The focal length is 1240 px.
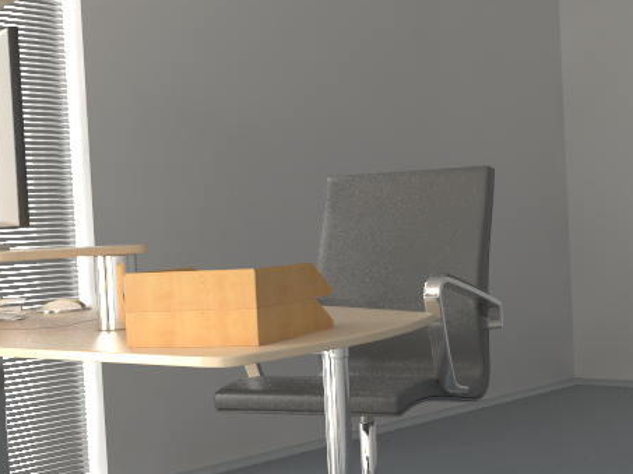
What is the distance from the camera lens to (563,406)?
583 cm

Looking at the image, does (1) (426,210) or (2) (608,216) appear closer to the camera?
(1) (426,210)

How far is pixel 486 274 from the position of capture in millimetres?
3179

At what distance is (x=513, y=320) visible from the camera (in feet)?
20.3

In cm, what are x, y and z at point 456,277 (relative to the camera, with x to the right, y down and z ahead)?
(33, 9, 288)

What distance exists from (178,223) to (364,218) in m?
1.42

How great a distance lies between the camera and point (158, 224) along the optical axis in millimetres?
4550

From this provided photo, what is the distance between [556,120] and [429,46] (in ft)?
3.67

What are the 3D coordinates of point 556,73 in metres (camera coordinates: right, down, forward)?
(1.28, -0.87, 6.56)

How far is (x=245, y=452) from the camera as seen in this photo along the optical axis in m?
4.83

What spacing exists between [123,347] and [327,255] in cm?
145

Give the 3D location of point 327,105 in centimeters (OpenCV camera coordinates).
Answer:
(5, -55, 524)

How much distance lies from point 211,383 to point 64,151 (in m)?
1.04

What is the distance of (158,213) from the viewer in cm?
455

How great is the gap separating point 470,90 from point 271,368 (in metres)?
1.86

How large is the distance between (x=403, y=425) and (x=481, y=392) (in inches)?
94.8

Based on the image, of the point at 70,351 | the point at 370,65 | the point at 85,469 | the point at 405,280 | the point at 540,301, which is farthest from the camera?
the point at 540,301

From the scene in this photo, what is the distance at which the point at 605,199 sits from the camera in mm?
6441

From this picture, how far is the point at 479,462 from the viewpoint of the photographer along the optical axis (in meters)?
4.59

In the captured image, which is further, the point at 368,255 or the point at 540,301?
the point at 540,301

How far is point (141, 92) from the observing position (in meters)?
4.52

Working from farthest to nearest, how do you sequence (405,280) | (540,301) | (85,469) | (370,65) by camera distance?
1. (540,301)
2. (370,65)
3. (85,469)
4. (405,280)

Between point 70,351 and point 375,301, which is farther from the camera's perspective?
point 375,301
